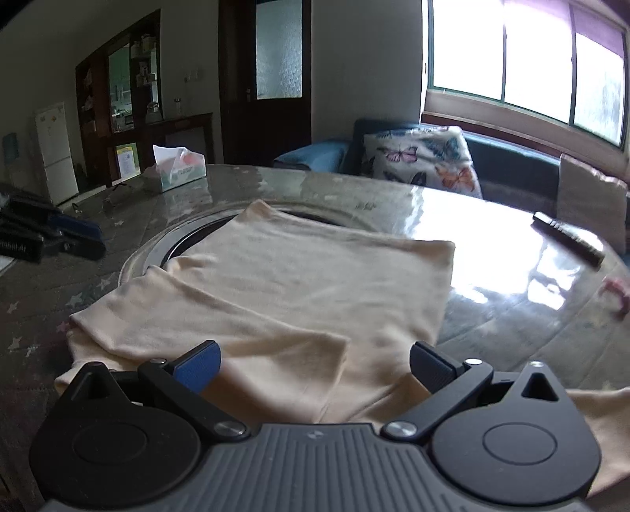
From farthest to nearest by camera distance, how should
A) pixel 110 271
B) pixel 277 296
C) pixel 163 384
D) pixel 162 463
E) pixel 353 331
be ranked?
pixel 110 271
pixel 277 296
pixel 353 331
pixel 163 384
pixel 162 463

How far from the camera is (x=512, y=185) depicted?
1.416 meters

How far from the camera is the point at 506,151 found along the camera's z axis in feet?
4.443

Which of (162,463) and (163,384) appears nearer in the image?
(162,463)

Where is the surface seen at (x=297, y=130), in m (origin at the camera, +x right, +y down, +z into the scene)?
(-0.149, -1.139, 2.146)

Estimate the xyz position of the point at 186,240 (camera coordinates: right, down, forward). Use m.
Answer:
(-0.169, -0.043, 0.355)

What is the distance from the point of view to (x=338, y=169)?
155.9 cm

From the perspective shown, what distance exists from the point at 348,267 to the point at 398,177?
122.7cm

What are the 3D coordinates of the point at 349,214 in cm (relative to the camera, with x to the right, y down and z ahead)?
(4.7, -8.3, 40.8)

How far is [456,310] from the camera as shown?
23.6 centimetres

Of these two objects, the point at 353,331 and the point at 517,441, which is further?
the point at 353,331

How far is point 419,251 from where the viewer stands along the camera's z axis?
1.007 feet

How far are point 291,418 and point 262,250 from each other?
21.3cm

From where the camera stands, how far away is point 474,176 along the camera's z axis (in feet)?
4.440

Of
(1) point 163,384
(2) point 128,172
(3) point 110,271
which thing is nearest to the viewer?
(1) point 163,384

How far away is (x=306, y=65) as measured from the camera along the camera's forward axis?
1.694 meters

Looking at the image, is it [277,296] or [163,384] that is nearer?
[163,384]

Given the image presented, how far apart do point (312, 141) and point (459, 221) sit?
6.040ft

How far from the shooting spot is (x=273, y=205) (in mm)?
440

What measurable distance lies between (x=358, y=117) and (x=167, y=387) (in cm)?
203.7

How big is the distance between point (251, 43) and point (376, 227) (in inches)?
100.69

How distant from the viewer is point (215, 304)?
0.773ft

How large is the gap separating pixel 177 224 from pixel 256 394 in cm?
31.8
